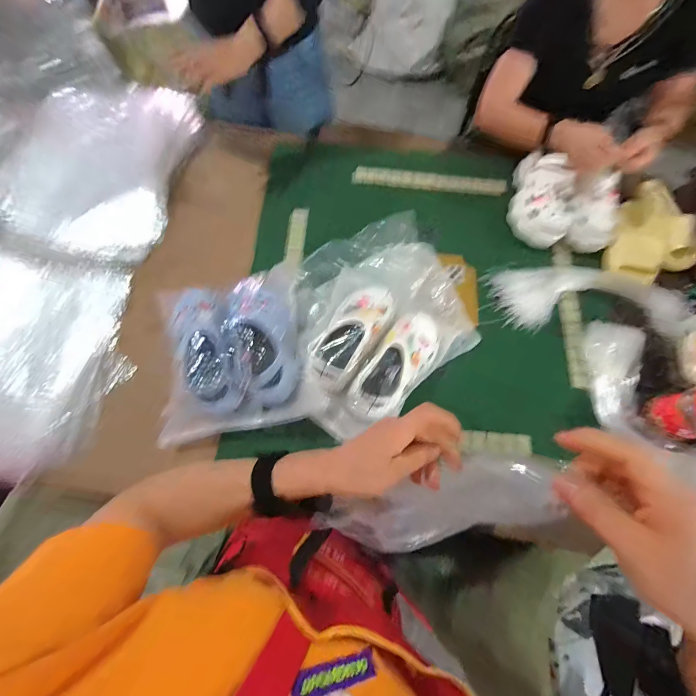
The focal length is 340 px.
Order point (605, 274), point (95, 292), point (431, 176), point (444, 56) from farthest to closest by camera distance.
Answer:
point (444, 56), point (431, 176), point (605, 274), point (95, 292)

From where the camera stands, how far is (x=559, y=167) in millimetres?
805

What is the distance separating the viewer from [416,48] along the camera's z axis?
79.96 inches

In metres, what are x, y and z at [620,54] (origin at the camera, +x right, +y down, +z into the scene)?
(0.674, -0.728, 0.837)

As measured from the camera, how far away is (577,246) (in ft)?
2.740

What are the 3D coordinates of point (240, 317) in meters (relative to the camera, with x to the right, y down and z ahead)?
(-0.200, -0.056, 0.629)

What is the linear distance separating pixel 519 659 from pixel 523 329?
62.1 cm

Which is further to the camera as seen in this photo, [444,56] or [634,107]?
[444,56]

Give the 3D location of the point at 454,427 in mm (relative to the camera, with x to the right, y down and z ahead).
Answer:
(89, 67, 284)

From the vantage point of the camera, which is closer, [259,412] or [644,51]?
[259,412]

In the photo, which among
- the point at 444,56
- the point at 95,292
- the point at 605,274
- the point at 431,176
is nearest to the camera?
the point at 95,292

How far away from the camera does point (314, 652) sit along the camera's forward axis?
0.212m

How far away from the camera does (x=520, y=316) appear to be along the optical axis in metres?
0.790

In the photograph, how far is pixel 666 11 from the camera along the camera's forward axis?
75.7 centimetres

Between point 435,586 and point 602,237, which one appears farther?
point 435,586

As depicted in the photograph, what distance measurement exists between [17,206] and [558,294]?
126.5 centimetres

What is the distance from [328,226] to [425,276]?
378 mm

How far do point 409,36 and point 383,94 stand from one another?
0.312 m

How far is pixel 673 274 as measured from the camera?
81.4 centimetres

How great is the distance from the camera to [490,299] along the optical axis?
81.5 centimetres

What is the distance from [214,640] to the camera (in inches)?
7.95

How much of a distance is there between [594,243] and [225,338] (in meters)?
0.879

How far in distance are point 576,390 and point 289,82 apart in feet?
3.321
